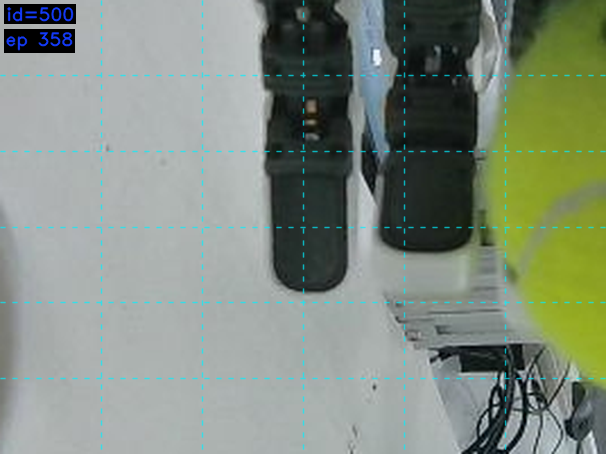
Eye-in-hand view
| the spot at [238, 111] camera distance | 52 centimetres |
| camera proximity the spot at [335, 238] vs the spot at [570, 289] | the spot at [570, 289] |
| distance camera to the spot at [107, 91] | 42 centimetres |
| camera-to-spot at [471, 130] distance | 18 centimetres |
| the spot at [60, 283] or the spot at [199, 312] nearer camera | the spot at [60, 283] |
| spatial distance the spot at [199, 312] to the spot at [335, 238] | 30 centimetres |
